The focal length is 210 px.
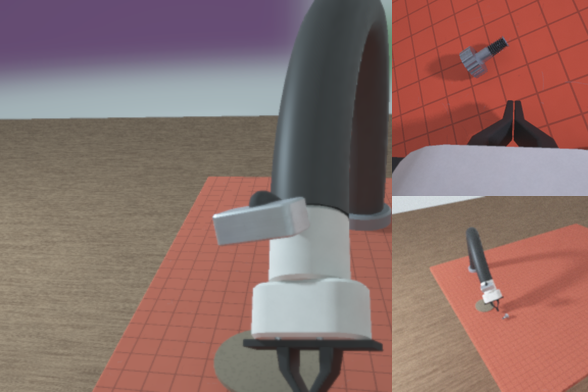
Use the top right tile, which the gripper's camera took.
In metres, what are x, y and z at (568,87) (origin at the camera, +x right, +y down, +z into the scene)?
(0.057, -0.008, 0.145)

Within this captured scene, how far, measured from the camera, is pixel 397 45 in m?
0.22

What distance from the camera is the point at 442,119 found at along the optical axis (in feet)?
0.60

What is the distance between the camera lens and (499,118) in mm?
162

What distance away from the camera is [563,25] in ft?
0.51

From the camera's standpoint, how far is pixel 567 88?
0.477ft

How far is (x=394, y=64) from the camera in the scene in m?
0.22

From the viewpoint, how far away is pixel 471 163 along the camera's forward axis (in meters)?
0.07

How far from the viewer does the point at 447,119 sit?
0.18 meters

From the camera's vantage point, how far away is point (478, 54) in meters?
0.16
